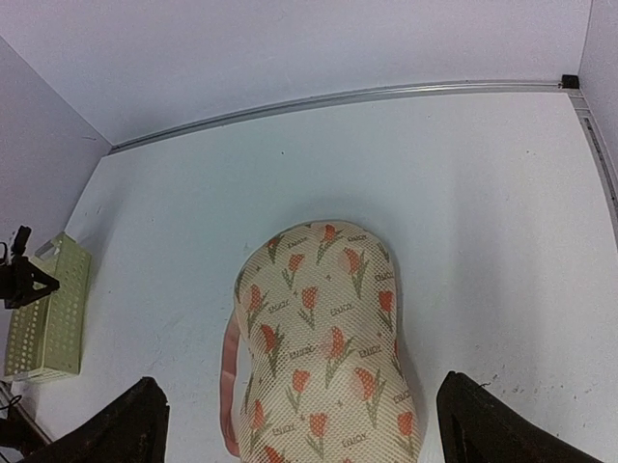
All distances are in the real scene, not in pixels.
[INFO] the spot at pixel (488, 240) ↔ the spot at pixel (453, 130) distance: 17.5 centimeters
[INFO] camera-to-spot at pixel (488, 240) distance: 32.9 centimeters
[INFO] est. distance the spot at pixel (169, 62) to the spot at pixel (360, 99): 38.8 centimeters
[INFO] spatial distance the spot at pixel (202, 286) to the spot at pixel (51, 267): 38.1 centimeters
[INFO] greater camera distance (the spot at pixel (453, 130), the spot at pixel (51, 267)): the spot at pixel (51, 267)
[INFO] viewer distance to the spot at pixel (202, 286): 45.2 centimeters
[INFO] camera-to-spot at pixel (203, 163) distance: 59.6 centimeters
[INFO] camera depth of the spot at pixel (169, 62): 57.3 centimeters
